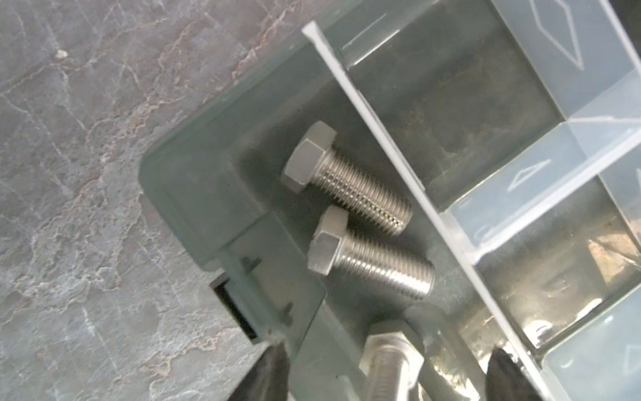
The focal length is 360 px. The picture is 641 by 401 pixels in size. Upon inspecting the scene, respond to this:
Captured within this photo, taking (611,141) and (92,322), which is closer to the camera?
(611,141)

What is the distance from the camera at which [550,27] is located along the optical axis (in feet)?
0.318

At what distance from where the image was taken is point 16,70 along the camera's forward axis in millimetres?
164

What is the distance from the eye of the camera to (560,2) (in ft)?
0.283

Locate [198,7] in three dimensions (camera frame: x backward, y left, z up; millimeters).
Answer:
(-146, 47, 72)

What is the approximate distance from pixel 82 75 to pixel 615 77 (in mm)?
192

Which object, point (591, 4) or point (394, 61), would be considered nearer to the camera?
point (591, 4)

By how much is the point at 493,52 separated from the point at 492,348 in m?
0.114

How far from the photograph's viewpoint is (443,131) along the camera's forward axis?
0.440 ft

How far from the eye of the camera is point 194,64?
0.494 feet

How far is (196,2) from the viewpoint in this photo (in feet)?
0.479

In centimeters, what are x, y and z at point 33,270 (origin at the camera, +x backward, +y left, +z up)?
(-17.9, 11.7, -2.6)

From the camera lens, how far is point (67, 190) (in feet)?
0.557

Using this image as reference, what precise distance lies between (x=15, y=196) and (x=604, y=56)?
223mm

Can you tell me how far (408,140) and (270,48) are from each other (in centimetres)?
6.5

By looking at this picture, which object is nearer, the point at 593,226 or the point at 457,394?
the point at 593,226

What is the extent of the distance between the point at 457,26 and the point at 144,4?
4.89 inches

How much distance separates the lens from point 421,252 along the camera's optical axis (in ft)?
0.473

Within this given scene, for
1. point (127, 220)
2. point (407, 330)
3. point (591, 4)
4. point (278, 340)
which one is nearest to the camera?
point (591, 4)

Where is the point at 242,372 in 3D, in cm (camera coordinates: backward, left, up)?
(-17.0, 3.1, -6.8)

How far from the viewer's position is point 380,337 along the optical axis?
0.146 m

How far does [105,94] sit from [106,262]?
0.215 ft

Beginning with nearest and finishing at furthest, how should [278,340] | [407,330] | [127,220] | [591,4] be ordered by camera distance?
[591,4] → [278,340] → [407,330] → [127,220]
